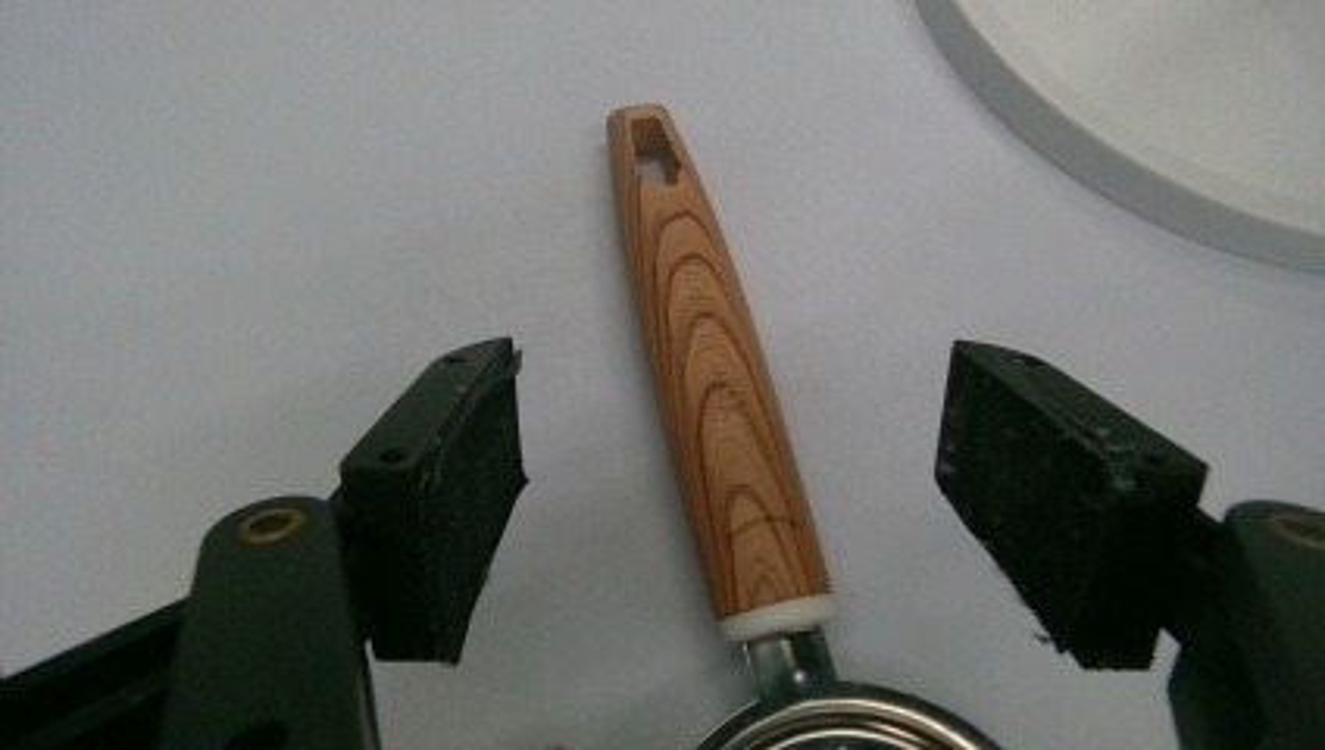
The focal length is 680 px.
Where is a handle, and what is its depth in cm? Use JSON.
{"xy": [732, 460], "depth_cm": 12.2}
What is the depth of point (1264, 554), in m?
0.061
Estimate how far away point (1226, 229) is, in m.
0.167
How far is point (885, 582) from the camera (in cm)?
13.6
